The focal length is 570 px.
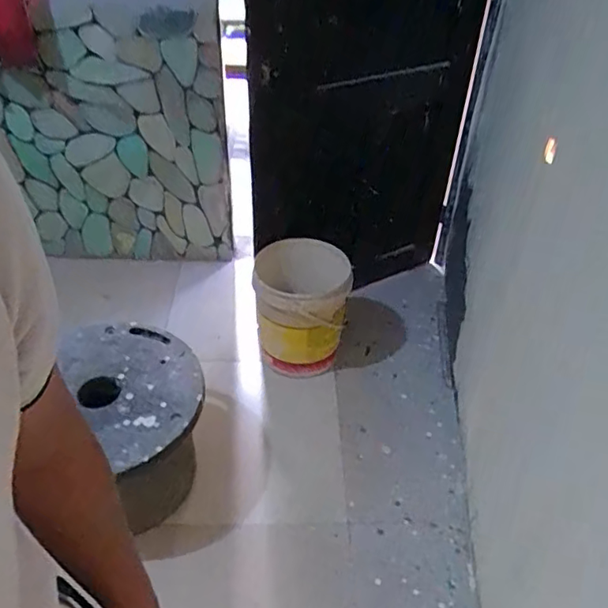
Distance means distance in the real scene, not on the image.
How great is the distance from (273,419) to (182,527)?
430mm

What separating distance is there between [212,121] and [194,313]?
729 millimetres

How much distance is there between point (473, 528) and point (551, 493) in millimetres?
407

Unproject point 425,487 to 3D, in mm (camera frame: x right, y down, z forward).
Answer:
(347, 523, 1612)

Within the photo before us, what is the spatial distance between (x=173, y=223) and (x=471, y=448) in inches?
53.48

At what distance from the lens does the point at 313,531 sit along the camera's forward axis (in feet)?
4.924

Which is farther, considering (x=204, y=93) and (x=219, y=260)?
(x=219, y=260)

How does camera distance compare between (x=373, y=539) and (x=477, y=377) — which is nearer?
(x=373, y=539)

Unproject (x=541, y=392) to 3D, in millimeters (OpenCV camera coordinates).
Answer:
(748, 280, 1786)

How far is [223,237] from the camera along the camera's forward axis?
7.372ft

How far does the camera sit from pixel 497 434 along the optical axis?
1.874 metres

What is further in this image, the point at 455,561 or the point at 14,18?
the point at 14,18

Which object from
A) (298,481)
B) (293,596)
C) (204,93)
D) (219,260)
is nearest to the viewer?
(293,596)

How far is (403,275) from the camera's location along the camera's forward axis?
2.378 meters

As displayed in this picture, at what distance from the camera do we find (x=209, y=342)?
2113 mm

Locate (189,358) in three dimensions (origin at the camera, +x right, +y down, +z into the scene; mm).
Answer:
(-287, 136, 1426)

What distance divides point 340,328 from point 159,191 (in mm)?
921

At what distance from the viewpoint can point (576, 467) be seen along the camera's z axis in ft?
5.585

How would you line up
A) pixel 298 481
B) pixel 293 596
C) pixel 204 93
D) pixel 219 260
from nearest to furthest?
1. pixel 293 596
2. pixel 298 481
3. pixel 204 93
4. pixel 219 260

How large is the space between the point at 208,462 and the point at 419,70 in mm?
1298

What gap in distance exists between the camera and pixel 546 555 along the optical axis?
163.6 cm

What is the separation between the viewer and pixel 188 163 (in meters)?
2.018

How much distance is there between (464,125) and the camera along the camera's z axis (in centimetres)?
167.2
